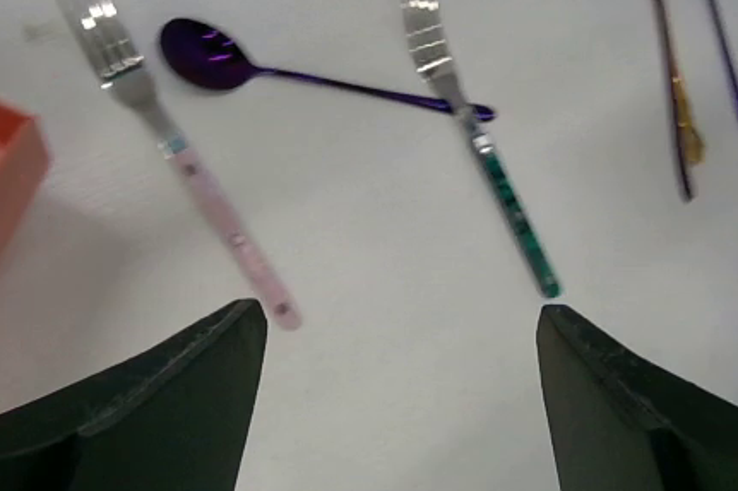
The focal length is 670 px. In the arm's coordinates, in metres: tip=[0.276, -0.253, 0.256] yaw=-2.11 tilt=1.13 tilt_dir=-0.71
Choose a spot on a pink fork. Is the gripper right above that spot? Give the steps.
Pink fork: pixel (211, 187)
Spot straight below the gripper: (268, 357)
Gap right in the picture ≈ -0.038 m
Gap up in the picture ≈ 0.091 m
Picture right, in the arm's axes = (cos(yaw), sin(yaw)) = (cos(-2.11), sin(-2.11)) = (-0.513, -0.858)
Picture up, in the arm's axes = (-sin(yaw), cos(yaw)) = (0.858, -0.513)
Move = gap right × picture right + gap up × picture up = -0.038 × (-0.513, -0.858) + 0.091 × (0.858, -0.513) = (0.098, -0.014) m
New position = tip + move = (0.276, -0.253) + (0.098, -0.014) = (0.374, -0.267) m
Length of the move = √(0.098² + (-0.014)²) = 0.099 m
Lined up (within 0.02 m)? 0.099 ≥ 0.02, so no
